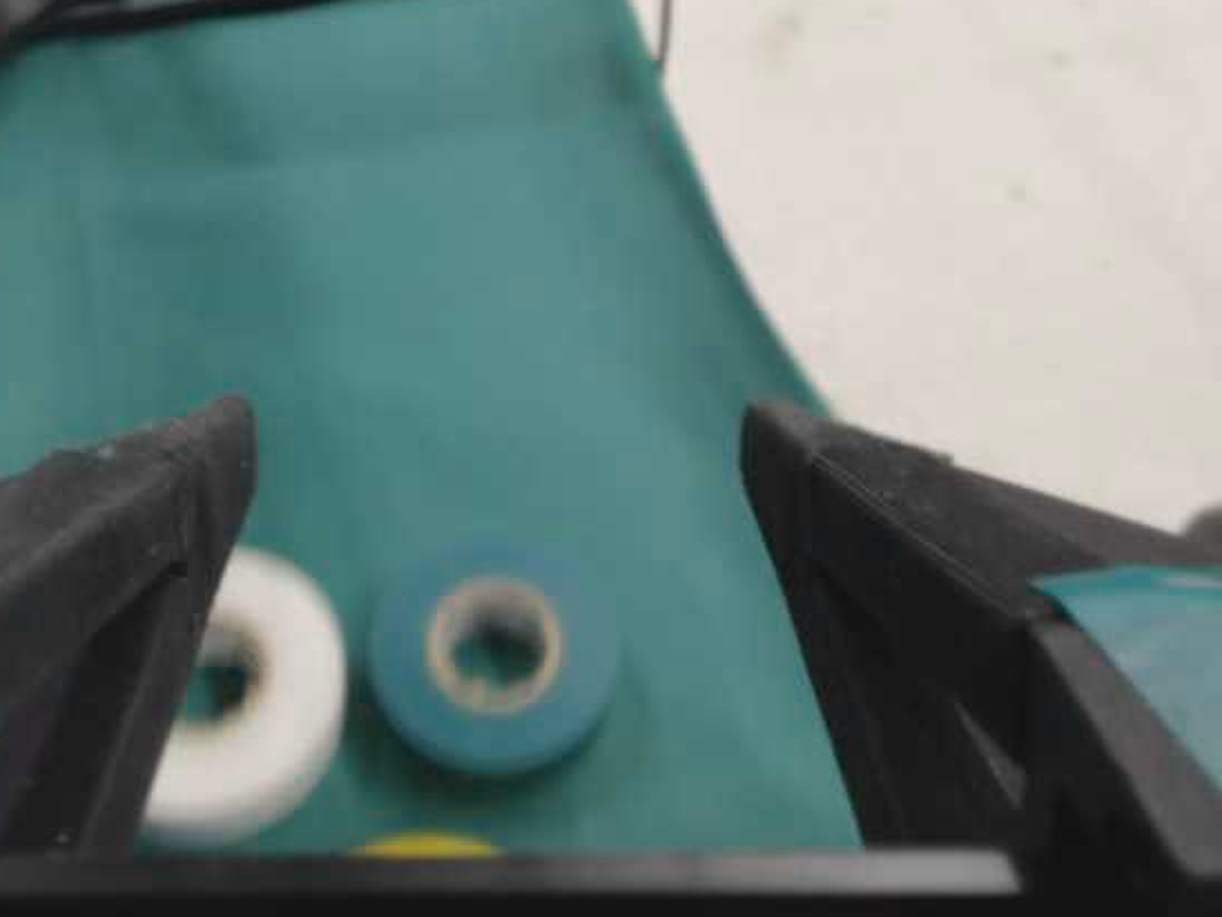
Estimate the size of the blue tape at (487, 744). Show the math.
True size ≈ 6.9 cm
Opposite edges: (369, 662), (616, 662)
Size in pixels = 616 − 369 = 247 px
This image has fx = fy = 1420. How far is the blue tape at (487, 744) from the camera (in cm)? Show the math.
Distance from the camera = focal length × true size / size in pixels = 1420 × 6.9 / 247 = 39.7 cm
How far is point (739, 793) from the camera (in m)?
0.39
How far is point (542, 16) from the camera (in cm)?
60.8
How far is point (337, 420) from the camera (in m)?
0.47
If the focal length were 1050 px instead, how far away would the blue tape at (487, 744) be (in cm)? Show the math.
Distance from the camera = focal length × true size / size in pixels = 1050 × 6.9 / 247 = 29.3 cm
